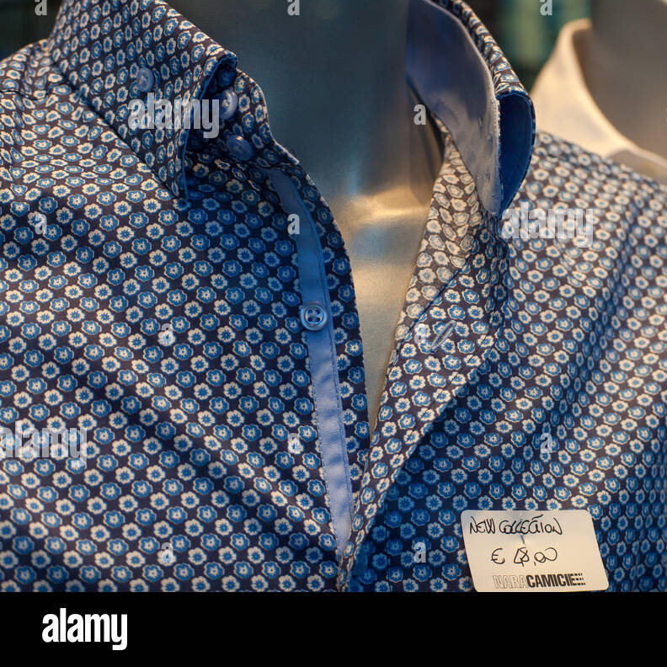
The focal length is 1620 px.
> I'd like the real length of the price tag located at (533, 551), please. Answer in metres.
0.051
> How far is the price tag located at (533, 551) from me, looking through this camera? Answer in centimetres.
59.9
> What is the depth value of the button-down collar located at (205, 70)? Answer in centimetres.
57.6
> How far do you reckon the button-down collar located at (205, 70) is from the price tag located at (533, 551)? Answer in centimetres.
21.2
